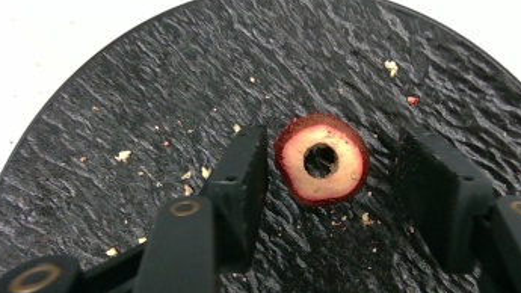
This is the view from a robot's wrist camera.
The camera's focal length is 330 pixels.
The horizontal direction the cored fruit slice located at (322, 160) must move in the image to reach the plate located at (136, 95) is left.
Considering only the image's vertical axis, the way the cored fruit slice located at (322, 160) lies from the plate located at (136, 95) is down.
